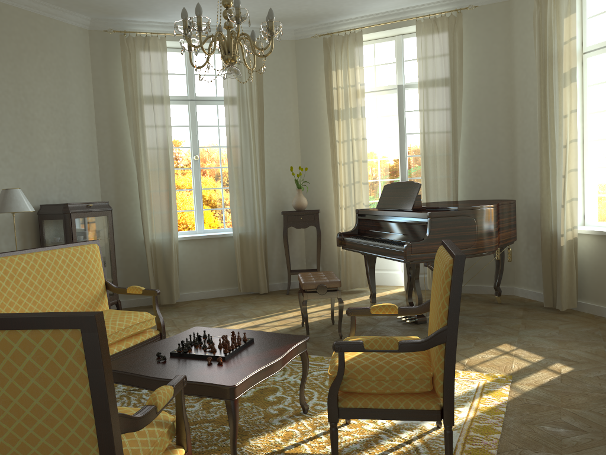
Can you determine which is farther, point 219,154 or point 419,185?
point 219,154

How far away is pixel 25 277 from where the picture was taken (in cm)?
353

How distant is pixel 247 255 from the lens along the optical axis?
23.4ft

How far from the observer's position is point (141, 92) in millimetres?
6541

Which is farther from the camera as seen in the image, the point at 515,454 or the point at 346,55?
the point at 346,55

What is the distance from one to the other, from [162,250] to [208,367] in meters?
4.15

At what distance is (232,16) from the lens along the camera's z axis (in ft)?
9.88

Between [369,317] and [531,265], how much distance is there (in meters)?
2.07

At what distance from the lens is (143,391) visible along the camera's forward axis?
3.79 meters

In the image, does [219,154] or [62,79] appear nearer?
[62,79]

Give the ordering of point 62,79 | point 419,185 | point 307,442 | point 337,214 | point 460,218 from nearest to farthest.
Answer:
point 307,442
point 460,218
point 419,185
point 62,79
point 337,214

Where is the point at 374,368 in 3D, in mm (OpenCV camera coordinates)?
(341, 666, 2488)

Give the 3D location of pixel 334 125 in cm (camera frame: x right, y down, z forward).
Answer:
(43, -137, 706)

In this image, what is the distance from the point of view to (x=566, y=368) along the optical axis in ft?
12.7

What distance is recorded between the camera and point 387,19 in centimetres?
674

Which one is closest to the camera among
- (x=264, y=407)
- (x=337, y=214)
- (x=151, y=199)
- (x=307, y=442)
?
(x=307, y=442)

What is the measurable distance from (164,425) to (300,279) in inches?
121

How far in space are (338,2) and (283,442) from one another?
5129 mm

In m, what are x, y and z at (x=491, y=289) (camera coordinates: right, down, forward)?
(2.33, 0.76, 6.49)

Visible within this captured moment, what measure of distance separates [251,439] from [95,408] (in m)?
1.63

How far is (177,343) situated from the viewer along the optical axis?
3.25m

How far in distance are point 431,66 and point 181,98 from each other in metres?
3.31

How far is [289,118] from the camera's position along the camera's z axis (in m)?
7.38
